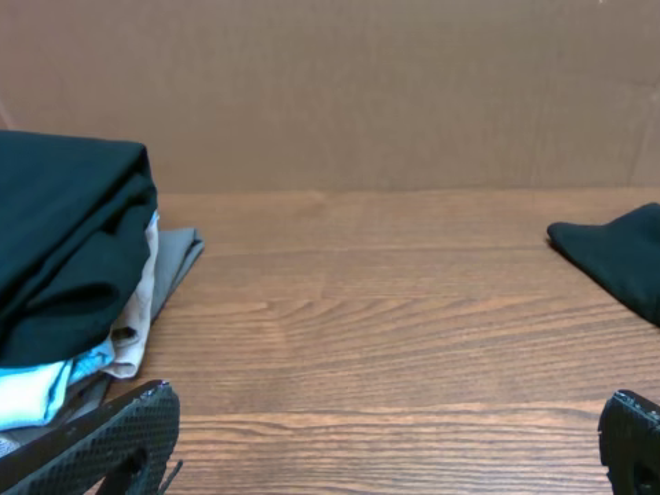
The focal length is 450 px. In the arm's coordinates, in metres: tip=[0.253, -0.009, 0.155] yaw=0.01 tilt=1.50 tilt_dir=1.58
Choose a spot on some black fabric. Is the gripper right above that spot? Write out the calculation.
Black fabric: pixel (54, 193)
Where the gripper would land: below the image
Offset right in the image: about -0.239 m
Offset up in the image: about 0.225 m
Image right, in the arm's axes = (cos(yaw), sin(yaw)) = (cos(0.01), sin(0.01)) = (1.000, 0.010)
Image up, in the arm's axes = (-sin(yaw), cos(yaw)) = (-0.010, 1.000)
Move = offset right * image right + offset up * image up = -0.239 * (1.000, 0.010) + 0.225 * (-0.010, 1.000) = (-0.241, 0.223) m
Goal = tip + move = (0.253, -0.009) + (-0.241, 0.223) = (0.012, 0.214) m
Length of the move = sqrt((-0.241)^2 + 0.223^2) = 0.328 m
Lined up (within 0.02 m)? 0.328 >= 0.02, so no
